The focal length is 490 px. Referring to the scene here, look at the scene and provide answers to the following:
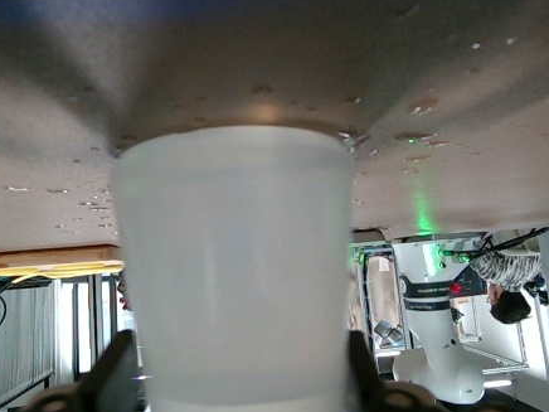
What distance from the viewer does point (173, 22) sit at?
0.065m

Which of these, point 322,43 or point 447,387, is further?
point 447,387

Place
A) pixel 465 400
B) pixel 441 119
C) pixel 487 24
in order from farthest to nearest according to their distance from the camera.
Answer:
pixel 465 400, pixel 441 119, pixel 487 24

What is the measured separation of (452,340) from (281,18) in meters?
1.254

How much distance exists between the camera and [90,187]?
0.186 metres

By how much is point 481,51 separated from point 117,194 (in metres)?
0.095

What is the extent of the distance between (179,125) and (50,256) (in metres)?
0.456

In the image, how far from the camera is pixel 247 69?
8.4cm

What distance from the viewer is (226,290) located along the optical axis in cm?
11.7

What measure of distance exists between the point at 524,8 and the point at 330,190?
65 mm

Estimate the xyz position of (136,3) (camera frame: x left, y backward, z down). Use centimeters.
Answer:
(1.7, -5.9, -2.6)

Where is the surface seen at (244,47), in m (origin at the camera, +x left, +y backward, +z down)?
(0.005, -0.075, -0.025)

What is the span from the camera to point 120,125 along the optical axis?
11.0 centimetres

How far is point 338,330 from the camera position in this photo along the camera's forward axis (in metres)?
0.132

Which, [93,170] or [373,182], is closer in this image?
[93,170]

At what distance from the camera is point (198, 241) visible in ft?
0.384

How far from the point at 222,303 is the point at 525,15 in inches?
3.38

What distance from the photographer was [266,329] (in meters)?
0.118

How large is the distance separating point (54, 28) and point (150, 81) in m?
0.023

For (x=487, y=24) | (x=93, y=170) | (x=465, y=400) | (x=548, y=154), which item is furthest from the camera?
(x=465, y=400)

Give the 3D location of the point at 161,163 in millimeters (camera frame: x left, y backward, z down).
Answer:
(28, -119, -11)

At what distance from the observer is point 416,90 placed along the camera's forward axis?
0.103 m

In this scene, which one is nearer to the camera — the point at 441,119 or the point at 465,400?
the point at 441,119
